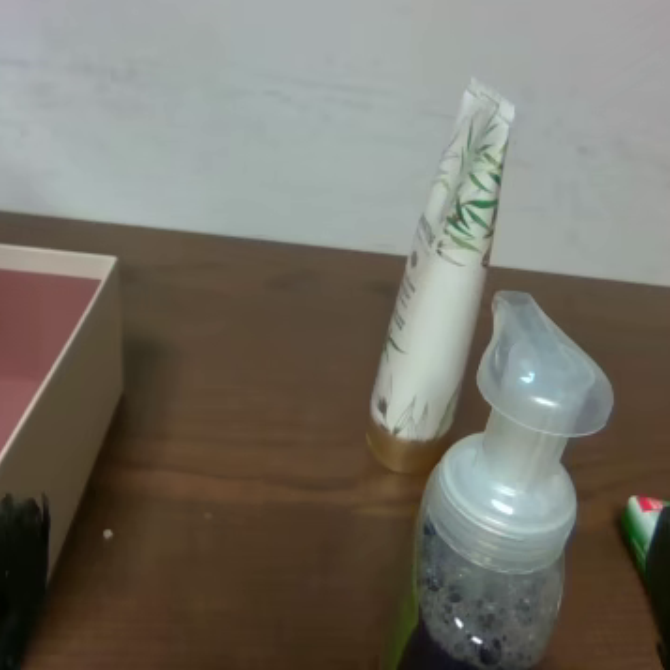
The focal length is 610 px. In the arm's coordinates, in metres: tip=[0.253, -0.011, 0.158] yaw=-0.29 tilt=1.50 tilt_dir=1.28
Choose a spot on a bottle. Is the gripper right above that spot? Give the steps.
Bottle: at (498, 502)
Going straight down, the gripper lands: below the image
Offset right in the image ≈ 0.045 m
Offset up in the image ≈ 0.056 m
Image right, in the arm's axes = (cos(yaw), sin(yaw)) = (cos(-0.29), sin(-0.29)) = (0.958, -0.286)
Image up, in the arm's axes = (-sin(yaw), cos(yaw)) = (0.286, 0.958)
Move = offset right * image right + offset up * image up = 0.045 * (0.958, -0.286) + 0.056 * (0.286, 0.958) = (0.059, 0.041) m
Target = tip + move = (0.253, -0.011) + (0.059, 0.041) = (0.312, 0.030) m
Distance to move = sqrt(0.059^2 + 0.041^2) = 0.072 m
Lined up (within 0.02 m)? 0.072 >= 0.02, so no
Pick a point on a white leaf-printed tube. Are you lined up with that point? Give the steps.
White leaf-printed tube: at (423, 357)
Going straight down, the gripper lands: below the image
Offset right in the image ≈ 0.046 m
Offset up in the image ≈ 0.202 m
Image right, in the arm's axes = (cos(yaw), sin(yaw)) = (cos(-0.29), sin(-0.29)) = (0.958, -0.286)
Image up, in the arm's axes = (-sin(yaw), cos(yaw)) = (0.286, 0.958)
Move = offset right * image right + offset up * image up = 0.046 * (0.958, -0.286) + 0.202 * (0.286, 0.958) = (0.102, 0.180) m
Target = tip + move = (0.253, -0.011) + (0.102, 0.180) = (0.355, 0.169) m
Distance to move = sqrt(0.102^2 + 0.180^2) = 0.207 m
Lined up (within 0.02 m)? 0.207 >= 0.02, so no
